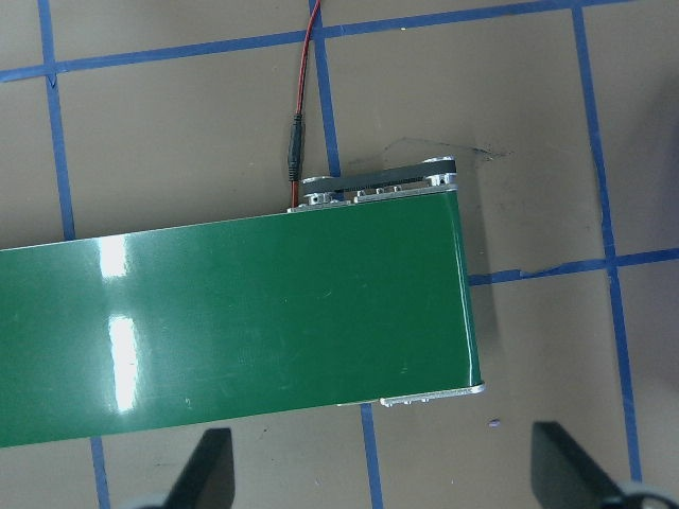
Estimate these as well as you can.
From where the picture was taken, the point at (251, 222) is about 377 millimeters away.
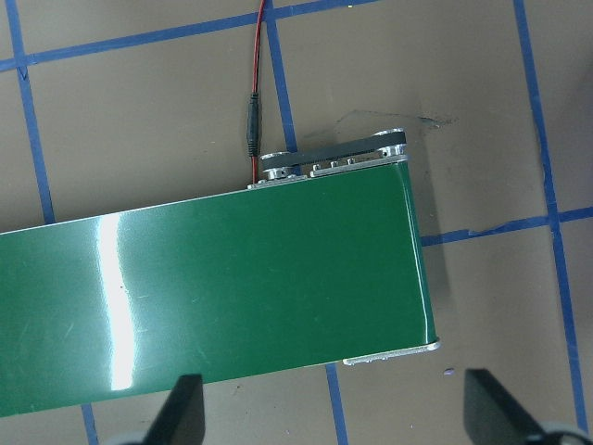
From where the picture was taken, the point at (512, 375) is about 422 millimeters away.
